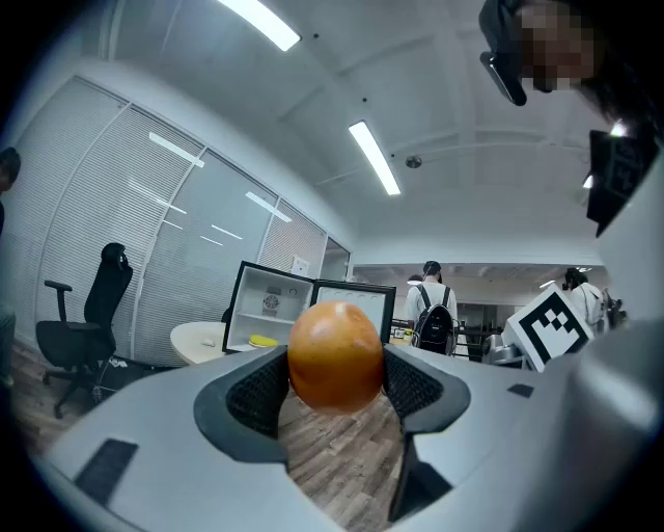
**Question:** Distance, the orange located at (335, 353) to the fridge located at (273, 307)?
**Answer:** Roughly 0.92 meters

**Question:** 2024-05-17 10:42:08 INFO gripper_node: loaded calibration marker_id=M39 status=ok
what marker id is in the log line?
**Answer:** The marker id in the log is M39.

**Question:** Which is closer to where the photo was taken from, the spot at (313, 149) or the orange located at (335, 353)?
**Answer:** The orange located at (335, 353)

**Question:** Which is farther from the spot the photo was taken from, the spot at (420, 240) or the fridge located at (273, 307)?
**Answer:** The spot at (420, 240)

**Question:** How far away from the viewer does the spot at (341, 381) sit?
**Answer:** Roughly 0.07 meters

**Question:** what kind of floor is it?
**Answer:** wood-look planks

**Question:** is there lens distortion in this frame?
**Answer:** Yes, it has strong fisheye distortion with dark, vignetted corners.

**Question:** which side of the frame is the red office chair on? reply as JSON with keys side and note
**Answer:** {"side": "left", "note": "the office chair is black, not red"}

